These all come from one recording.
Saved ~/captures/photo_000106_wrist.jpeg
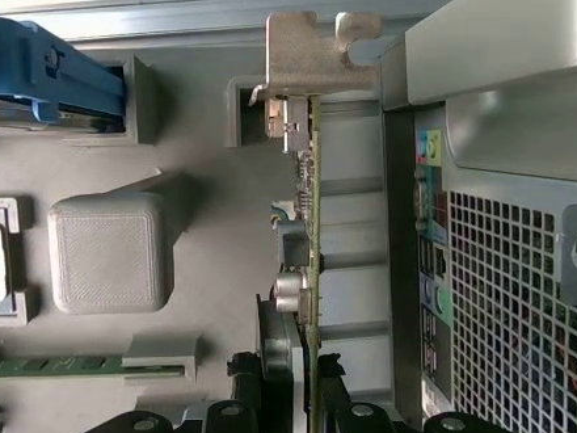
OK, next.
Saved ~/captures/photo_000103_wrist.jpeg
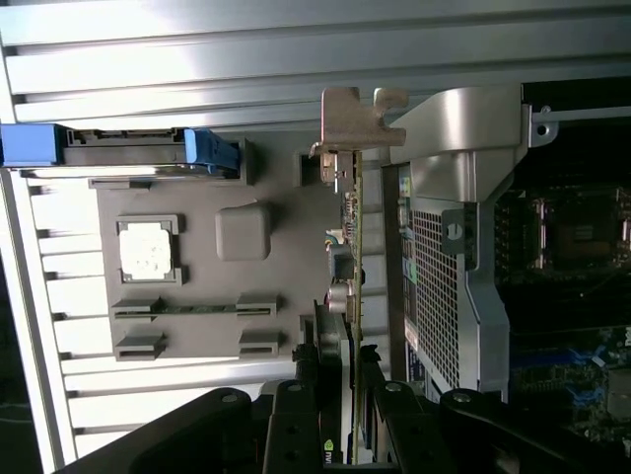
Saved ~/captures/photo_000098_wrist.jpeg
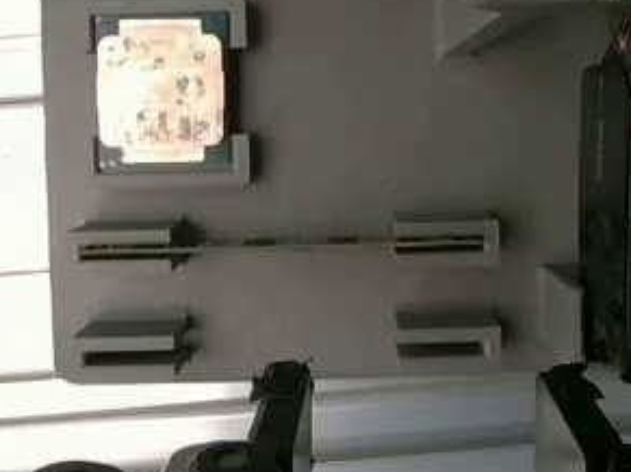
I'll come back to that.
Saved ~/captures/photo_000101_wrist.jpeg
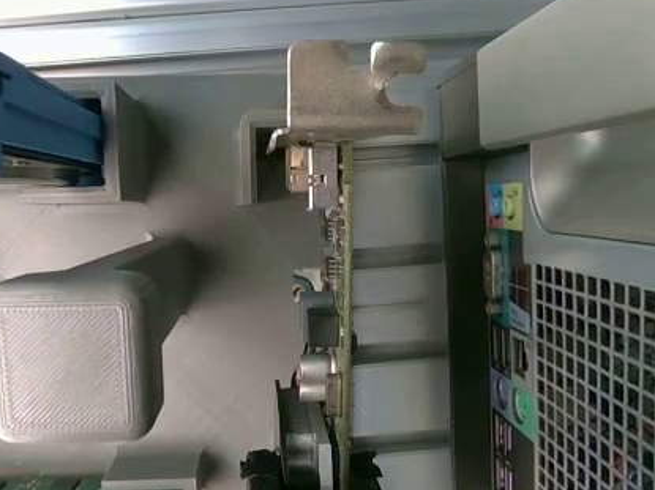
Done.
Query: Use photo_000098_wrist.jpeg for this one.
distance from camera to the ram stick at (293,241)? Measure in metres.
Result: Measured from the camera, the ram stick at (293,241) is 0.310 m away.
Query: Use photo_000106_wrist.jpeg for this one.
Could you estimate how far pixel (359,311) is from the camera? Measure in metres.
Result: Seen from the camera, pixel (359,311) lies at a depth of 0.285 m.
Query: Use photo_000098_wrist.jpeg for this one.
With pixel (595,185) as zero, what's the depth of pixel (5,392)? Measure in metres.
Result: Behind pixel (595,185), at a greater camera distance, sits pixel (5,392), by 0.077 m.
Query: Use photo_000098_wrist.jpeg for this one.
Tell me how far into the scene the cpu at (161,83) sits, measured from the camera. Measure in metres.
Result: The range from the camera to the cpu at (161,83) is 0.292 m.
